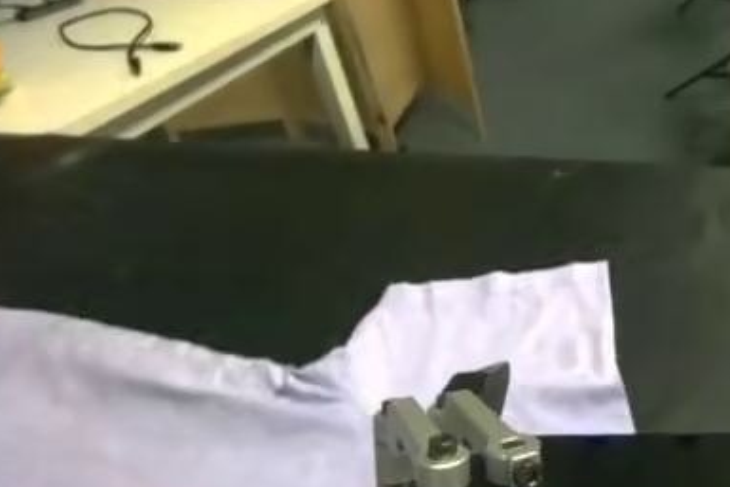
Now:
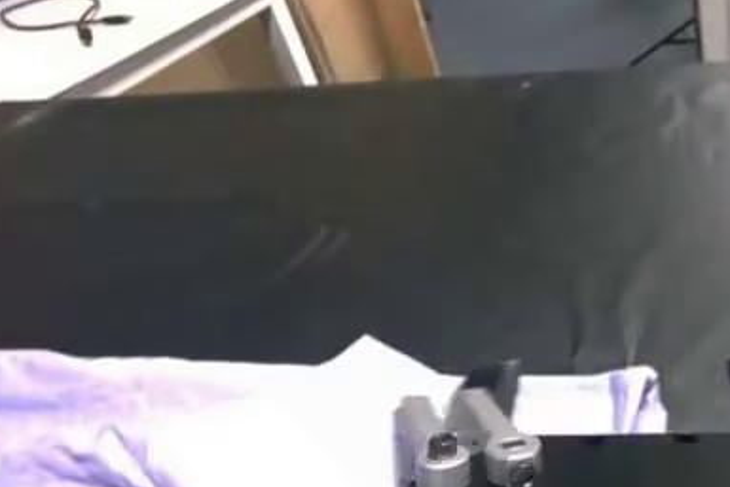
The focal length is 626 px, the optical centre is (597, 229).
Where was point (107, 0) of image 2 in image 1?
[159, 21]
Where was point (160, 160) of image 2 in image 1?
[187, 224]
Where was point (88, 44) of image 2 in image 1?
[136, 73]
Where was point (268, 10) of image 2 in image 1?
[312, 37]
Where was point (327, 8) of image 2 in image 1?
[372, 22]
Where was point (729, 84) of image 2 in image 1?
out of view
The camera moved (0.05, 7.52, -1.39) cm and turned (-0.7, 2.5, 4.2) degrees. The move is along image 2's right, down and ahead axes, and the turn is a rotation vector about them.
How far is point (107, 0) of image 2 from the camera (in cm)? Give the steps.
Same point in image 1: (159, 21)
Lens distortion: too large to triangulate
Depth: about 106.7 cm
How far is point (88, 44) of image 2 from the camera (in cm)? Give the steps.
Same point in image 1: (136, 73)
Lens distortion: too large to triangulate
Depth: about 85.5 cm
